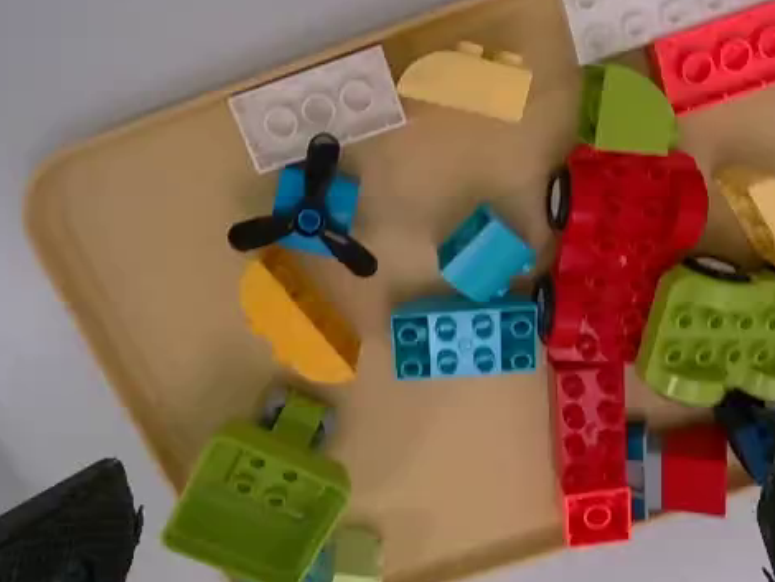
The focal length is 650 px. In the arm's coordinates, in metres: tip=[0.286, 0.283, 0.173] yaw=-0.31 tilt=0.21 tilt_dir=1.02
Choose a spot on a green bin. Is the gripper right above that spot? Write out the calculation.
Green bin: pixel (258, 502)
Spot straight below the gripper: (424, 221)
Error right in the image ≈ -0.080 m
Error up in the image ≈ -0.130 m
Image right, in the arm's axes = (cos(yaw), sin(yaw)) = (cos(-0.31), sin(-0.31)) = (0.952, -0.305)
Image up, in the arm's axes = (-sin(yaw), cos(yaw)) = (0.305, 0.952)
Move = error right × image right + error up × image up = -0.080 × (0.952, -0.305) + (-0.130) × (0.305, 0.952) = (-0.116, -0.099) m
Target = tip + move = (0.286, 0.283) + (-0.116, -0.099) = (0.170, 0.184) m
Distance to move = √((-0.116)² + (-0.099)²) = 0.153 m
Lined up (within 0.02 m)? 0.153 ≥ 0.02, so no
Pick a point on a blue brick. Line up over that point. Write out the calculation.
Blue brick: pixel (464, 338)
Spot straight below the gripper: (424, 221)
Error right in the image ≈ 0.017 m
Error up in the image ≈ -0.049 m
Image right, in the arm's axes = (cos(yaw), sin(yaw)) = (cos(-0.31), sin(-0.31)) = (0.952, -0.305)
Image up, in the arm's axes = (-sin(yaw), cos(yaw)) = (0.305, 0.952)
Move = error right × image right + error up × image up = 0.017 × (0.952, -0.305) + (-0.049) × (0.305, 0.952) = (0.001, -0.052) m
Target = tip + move = (0.286, 0.283) + (0.001, -0.052) = (0.287, 0.231) m
Distance to move = √(0.001² + (-0.052)²) = 0.052 m
Already lined up (within 0.02 m)? 0.052 ≥ 0.02, so no
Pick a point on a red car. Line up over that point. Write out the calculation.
Red car: pixel (620, 251)
Spot straight below the gripper: (424, 221)
Error right in the image ≈ 0.082 m
Error up in the image ≈ -0.009 m
Image right, in the arm's axes = (cos(yaw), sin(yaw)) = (cos(-0.31), sin(-0.31)) = (0.952, -0.305)
Image up, in the arm's axes = (-sin(yaw), cos(yaw)) = (0.305, 0.952)
Move = error right × image right + error up × image up = 0.082 × (0.952, -0.305) + (-0.009) × (0.305, 0.952) = (0.075, -0.034) m
Target = tip + move = (0.286, 0.283) + (0.075, -0.034) = (0.361, 0.249) m
Distance to move = √(0.075² + (-0.034)²) = 0.082 m
Already lined up (within 0.02 m)? 0.082 ≥ 0.02, so no
